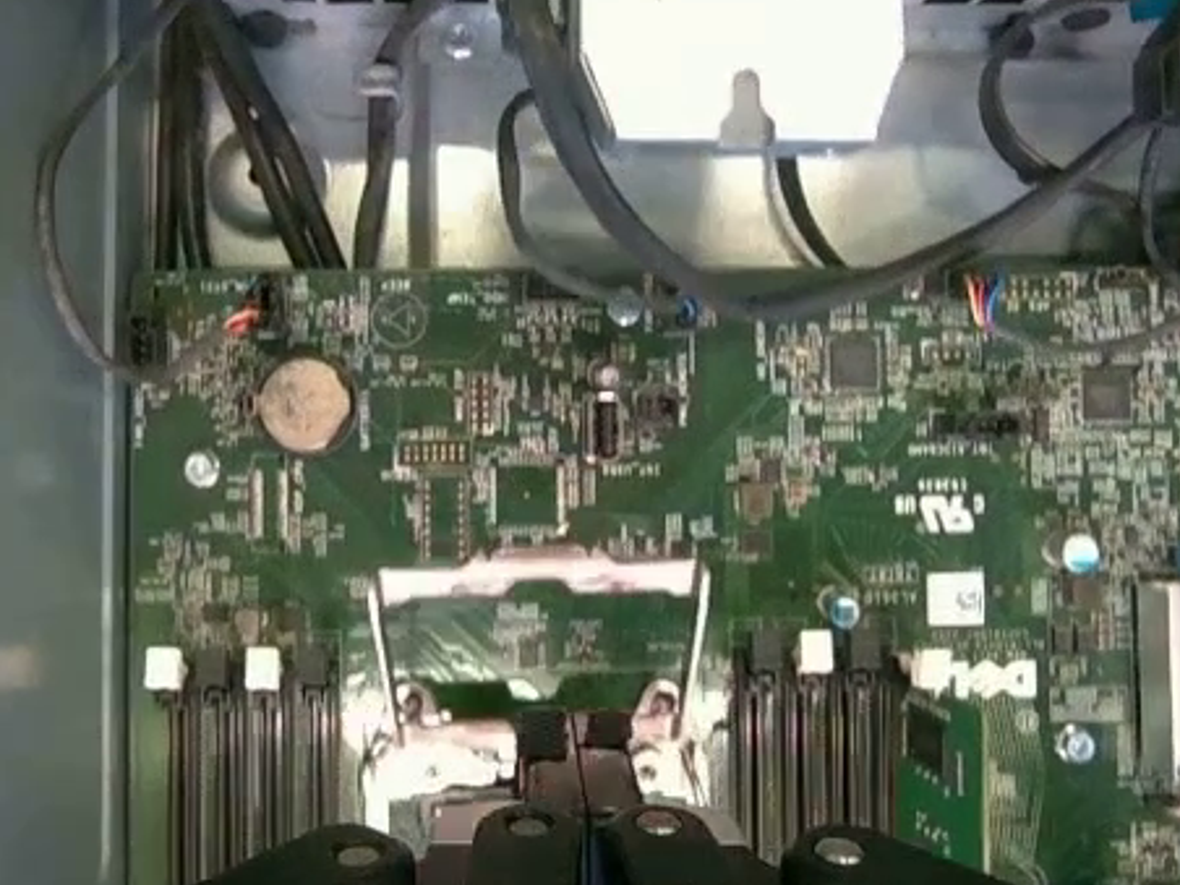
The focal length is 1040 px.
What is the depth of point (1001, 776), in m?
0.230
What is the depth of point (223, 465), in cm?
23.0
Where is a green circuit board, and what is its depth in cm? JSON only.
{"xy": [698, 492], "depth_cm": 23.2}
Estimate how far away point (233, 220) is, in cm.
24.9
